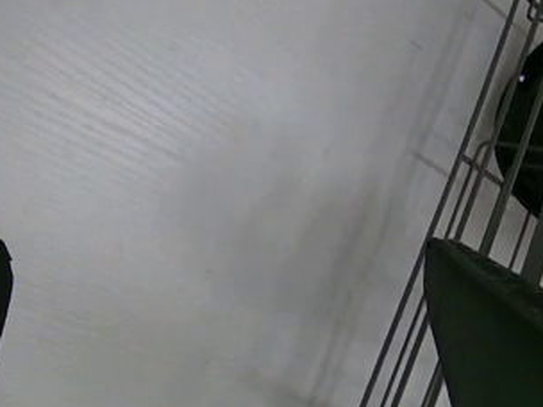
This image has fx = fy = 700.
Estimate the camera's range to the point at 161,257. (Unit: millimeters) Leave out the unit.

330

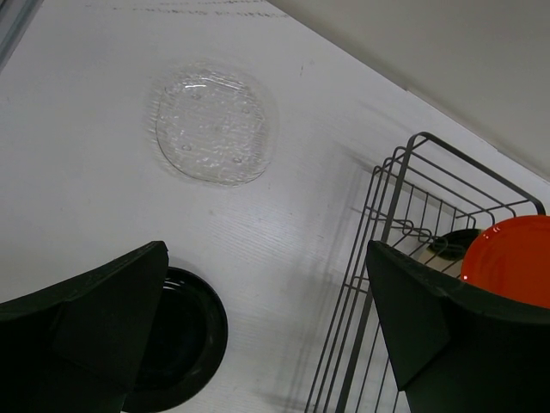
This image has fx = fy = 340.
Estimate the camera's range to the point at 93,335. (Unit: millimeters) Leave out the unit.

89

